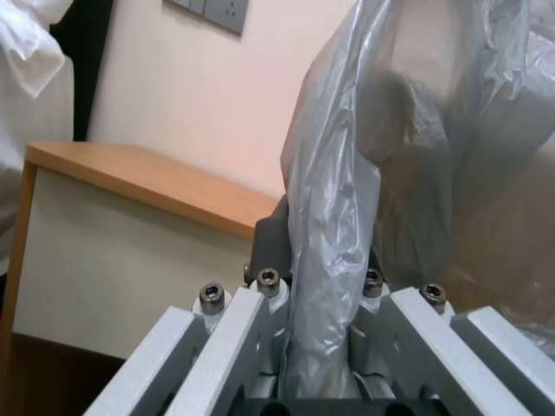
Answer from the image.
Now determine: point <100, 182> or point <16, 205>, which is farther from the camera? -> Point <16, 205>
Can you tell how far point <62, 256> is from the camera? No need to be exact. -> 12 in
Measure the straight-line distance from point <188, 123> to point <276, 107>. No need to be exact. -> 8 in
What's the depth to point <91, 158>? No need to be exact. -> 13 in
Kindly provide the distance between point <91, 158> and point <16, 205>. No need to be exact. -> 5 in
